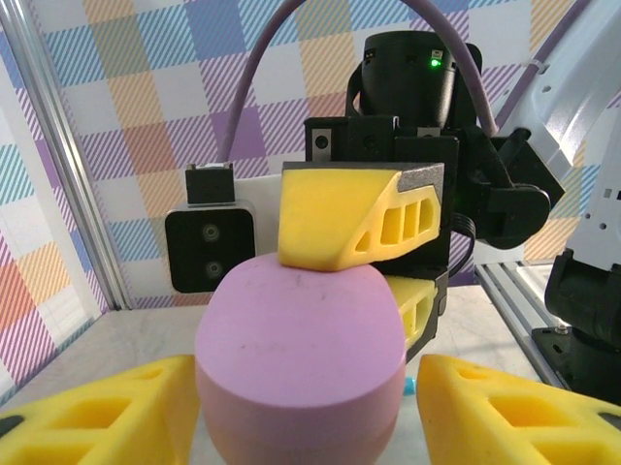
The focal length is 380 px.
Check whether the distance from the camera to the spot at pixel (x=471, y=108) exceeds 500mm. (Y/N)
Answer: N
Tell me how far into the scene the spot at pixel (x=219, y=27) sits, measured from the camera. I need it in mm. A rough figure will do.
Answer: 623
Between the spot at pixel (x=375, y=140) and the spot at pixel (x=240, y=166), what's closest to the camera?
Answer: spot at pixel (x=375, y=140)
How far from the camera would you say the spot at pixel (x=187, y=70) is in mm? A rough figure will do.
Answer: 654
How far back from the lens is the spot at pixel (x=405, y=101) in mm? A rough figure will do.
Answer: 212
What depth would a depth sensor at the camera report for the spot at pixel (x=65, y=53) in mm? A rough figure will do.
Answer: 669
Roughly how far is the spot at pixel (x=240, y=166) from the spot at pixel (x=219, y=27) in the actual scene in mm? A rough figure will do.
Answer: 231
